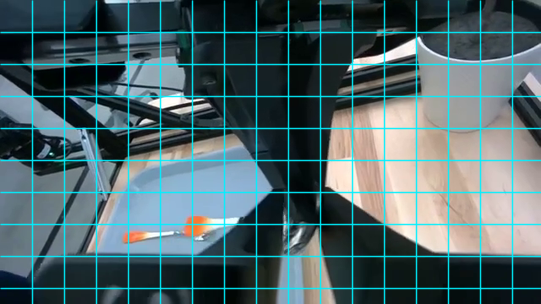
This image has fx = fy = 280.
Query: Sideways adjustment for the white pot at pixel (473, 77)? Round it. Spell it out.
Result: Right by twenty-two centimetres.
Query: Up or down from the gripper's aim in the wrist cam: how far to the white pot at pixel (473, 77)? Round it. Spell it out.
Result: Up by three centimetres.
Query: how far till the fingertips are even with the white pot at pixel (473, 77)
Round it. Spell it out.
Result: Twenty-three centimetres.
